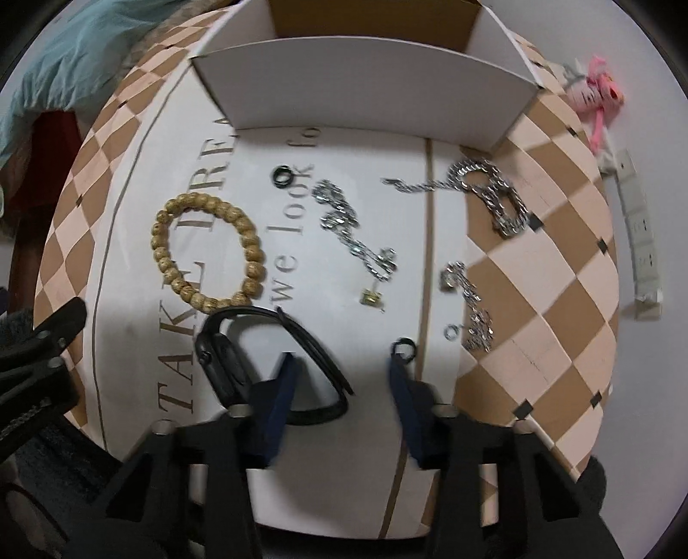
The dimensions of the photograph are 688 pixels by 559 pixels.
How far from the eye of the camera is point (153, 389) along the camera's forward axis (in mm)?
128

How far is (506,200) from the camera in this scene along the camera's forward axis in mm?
137

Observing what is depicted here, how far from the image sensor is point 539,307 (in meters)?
0.129

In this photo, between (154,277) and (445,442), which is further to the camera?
(154,277)

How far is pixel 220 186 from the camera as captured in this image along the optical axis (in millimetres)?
141

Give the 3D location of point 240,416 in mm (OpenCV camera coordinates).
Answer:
(-32, 39, 74)

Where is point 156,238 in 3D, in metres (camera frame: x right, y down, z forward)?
(-0.114, -0.033, 0.133)

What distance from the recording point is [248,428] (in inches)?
2.84

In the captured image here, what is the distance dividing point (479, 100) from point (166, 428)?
0.195 meters

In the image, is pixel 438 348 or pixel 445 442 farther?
pixel 438 348

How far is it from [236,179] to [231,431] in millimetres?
137

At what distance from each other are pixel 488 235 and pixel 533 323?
2.35 inches

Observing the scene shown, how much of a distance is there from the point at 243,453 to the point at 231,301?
84 mm

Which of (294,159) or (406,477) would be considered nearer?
(406,477)

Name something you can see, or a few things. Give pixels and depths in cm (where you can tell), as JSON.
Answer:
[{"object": "heavy silver link chain", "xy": [486, 193]}, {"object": "table", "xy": [537, 265], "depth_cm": 13.2}, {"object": "white cardboard box", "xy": [365, 81], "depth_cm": 10.2}, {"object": "gold charm", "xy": [370, 296], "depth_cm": 13.0}, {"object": "beaded bracelet", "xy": [207, 253]}, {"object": "small black ring", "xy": [403, 347]}]

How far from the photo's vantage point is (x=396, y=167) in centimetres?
14.0

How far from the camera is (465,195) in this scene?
138mm

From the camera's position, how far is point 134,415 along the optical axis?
0.126 m
